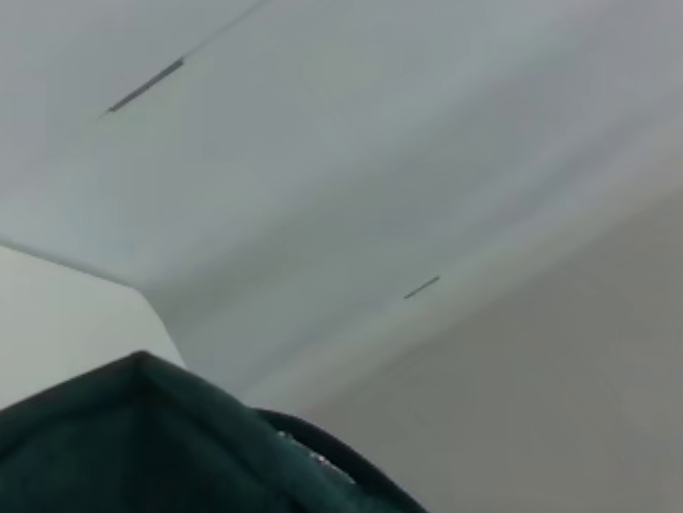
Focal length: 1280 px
- Depth to the spot at 583,297, please.
A: 1435 millimeters B: 454 millimeters C: 255 millimeters D: 807 millimeters
- A
- Depth to the spot at 53,108, please.
A: 568 millimeters B: 334 millimeters C: 197 millimeters
- A
- Depth to the spot at 276,345, please.
A: 795 millimeters B: 1165 millimeters C: 543 millimeters D: 371 millimeters
- B
- Depth to the spot at 480,95, please.
A: 844 millimeters B: 462 millimeters
- A
- Depth to the spot at 524,116, please.
A: 926 millimeters B: 1986 millimeters
- A
